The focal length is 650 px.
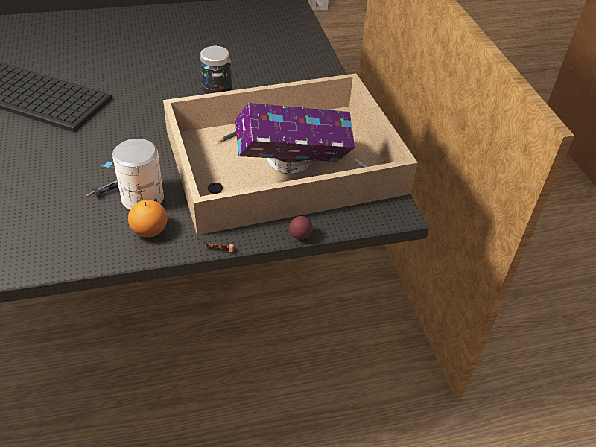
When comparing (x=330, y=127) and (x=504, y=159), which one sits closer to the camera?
(x=330, y=127)

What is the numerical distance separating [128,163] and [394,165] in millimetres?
453

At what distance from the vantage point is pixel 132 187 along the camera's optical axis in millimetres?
1091

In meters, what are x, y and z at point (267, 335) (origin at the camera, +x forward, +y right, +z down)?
(1.730, -0.081, 0.299)

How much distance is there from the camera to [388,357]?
169.9 centimetres

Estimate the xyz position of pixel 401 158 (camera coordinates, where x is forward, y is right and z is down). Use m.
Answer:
(1.179, 0.189, -0.119)

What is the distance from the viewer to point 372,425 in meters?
1.559

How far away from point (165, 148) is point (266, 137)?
0.282 metres

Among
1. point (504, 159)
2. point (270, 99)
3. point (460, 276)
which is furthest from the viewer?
point (460, 276)

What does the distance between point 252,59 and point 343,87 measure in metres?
0.275

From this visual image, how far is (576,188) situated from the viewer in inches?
87.25

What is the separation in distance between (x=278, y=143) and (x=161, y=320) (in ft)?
2.781

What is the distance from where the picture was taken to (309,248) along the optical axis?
1103 mm

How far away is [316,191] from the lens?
111.9 cm

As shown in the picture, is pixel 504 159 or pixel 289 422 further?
pixel 289 422

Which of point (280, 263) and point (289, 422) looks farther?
point (280, 263)

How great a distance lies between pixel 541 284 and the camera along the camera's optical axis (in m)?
1.901

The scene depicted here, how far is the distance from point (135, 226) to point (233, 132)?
1.079ft

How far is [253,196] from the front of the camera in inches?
42.54

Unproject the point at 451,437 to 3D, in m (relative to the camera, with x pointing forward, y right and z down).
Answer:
(1.546, 0.367, 0.511)

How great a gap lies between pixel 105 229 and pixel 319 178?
37.4 centimetres

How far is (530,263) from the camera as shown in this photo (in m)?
1.959

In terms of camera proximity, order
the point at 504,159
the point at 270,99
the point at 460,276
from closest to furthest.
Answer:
the point at 504,159, the point at 270,99, the point at 460,276
